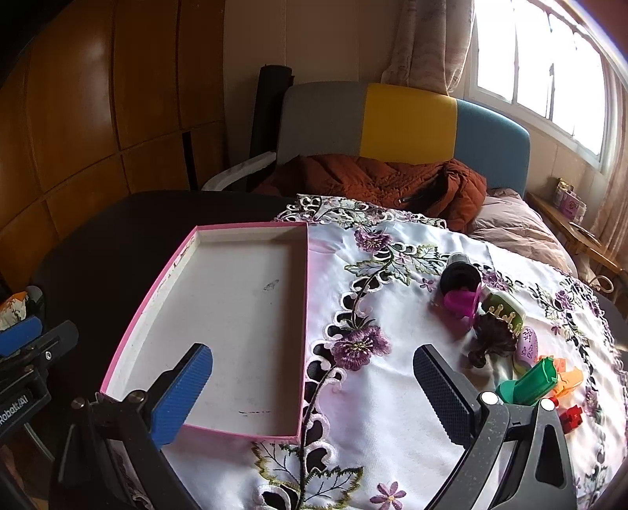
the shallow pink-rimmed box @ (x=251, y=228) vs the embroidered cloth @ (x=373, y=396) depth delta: 18.0 cm
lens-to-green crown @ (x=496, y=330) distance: 19.6 cm
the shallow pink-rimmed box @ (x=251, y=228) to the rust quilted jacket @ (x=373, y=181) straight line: 51.7 cm
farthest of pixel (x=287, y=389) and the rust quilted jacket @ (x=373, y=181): The rust quilted jacket @ (x=373, y=181)
